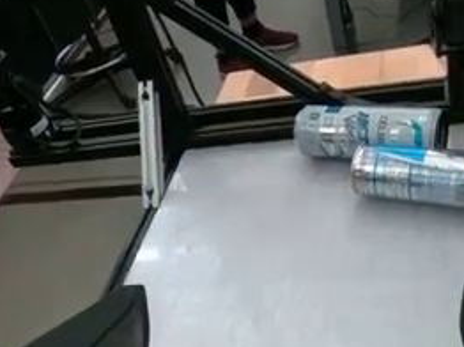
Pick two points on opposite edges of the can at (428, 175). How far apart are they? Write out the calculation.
Real size ≈ 4.7 cm
Edges: (426, 202), (430, 151)
Size in the image = √((430 − 426)² + (202 − 151)²) = 51 px
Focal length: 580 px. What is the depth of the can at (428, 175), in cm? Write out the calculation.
Depth = focal length × real size / size in the image = 580 × 4.7 / 51 = 53.5 cm
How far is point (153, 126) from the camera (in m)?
0.691
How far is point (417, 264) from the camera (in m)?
0.514
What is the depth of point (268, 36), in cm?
248.1
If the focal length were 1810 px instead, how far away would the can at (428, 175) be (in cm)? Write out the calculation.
Depth = focal length × real size / size in the image = 1810 × 4.7 / 51 = 166.8 cm
